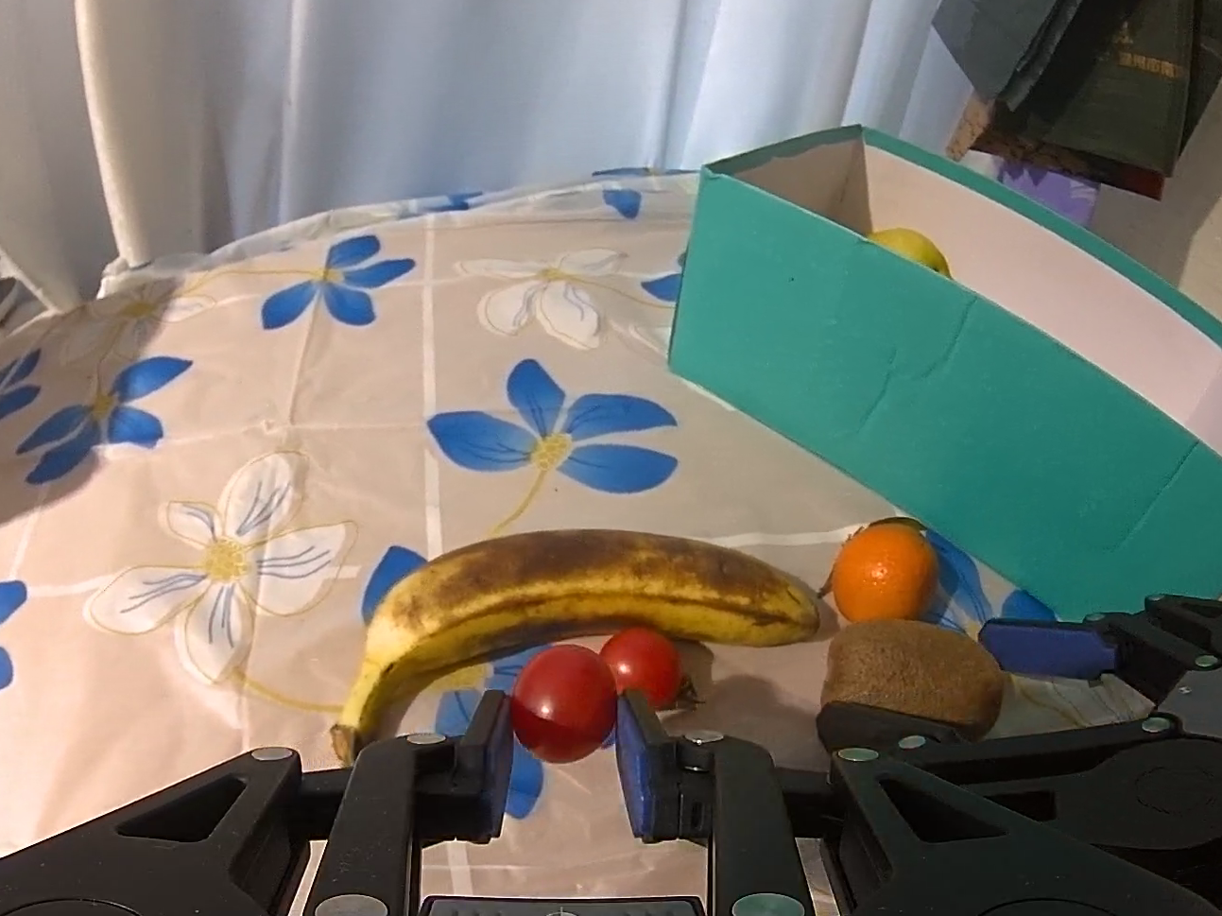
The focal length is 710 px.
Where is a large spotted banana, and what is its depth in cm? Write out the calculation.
Location: (511, 592)
Edges: (361, 666), (756, 560)
Size in pixels = √((756 − 361)² + (666 − 560)²) = 409 px
Real size ≈ 13.9 cm
Depth = focal length × real size / size in pixels = 710 × 13.9 / 409 = 24.1 cm
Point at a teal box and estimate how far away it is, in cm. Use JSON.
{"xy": [1047, 405], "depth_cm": 22.0}
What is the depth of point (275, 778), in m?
0.086
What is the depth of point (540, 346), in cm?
36.3
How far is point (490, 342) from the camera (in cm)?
36.4
